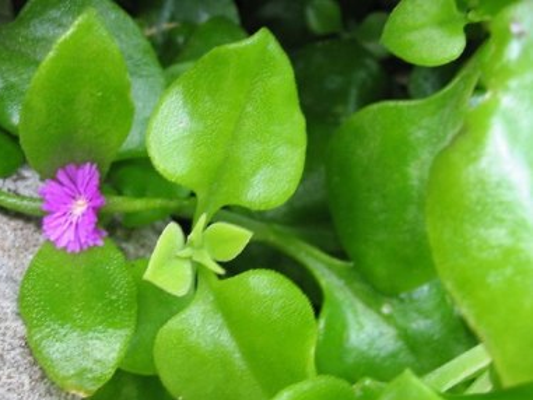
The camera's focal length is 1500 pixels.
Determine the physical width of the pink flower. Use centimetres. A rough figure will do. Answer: About 1 centimetre.
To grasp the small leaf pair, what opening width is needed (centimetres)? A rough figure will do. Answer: About 1 centimetre.
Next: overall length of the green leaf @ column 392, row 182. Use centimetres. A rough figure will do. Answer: About 4 centimetres.
